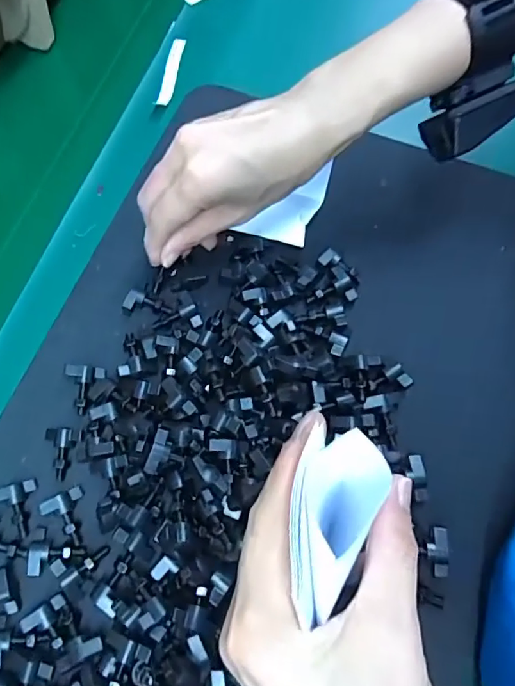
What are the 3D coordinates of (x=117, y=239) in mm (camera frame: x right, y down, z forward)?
(-105, -75, 361)

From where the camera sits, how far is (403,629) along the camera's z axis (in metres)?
0.180

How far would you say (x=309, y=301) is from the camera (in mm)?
350

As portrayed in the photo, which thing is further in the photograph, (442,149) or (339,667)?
(442,149)

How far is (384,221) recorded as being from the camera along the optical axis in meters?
0.387

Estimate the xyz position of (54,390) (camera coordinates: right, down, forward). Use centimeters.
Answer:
(-13.7, 3.2, 31.9)

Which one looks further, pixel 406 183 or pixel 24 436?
pixel 406 183

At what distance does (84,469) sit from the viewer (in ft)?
0.993

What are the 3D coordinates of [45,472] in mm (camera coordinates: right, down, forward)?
(-135, 82, 300)

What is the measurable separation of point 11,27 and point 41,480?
0.372 metres

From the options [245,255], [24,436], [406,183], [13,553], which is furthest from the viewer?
[406,183]

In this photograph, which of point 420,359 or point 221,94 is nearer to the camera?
point 420,359

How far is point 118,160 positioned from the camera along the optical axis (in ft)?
1.265

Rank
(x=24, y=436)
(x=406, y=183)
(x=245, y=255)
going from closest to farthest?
(x=24, y=436)
(x=245, y=255)
(x=406, y=183)

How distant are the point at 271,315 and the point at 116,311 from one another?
106 mm

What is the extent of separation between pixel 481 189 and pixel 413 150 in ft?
0.186

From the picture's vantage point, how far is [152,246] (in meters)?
0.312

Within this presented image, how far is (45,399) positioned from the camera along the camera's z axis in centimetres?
31.6

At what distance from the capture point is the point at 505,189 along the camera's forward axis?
404 mm

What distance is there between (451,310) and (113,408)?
0.235 m

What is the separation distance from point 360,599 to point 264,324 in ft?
0.605

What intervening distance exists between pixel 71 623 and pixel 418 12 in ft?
1.253

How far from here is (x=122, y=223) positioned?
36.4 centimetres
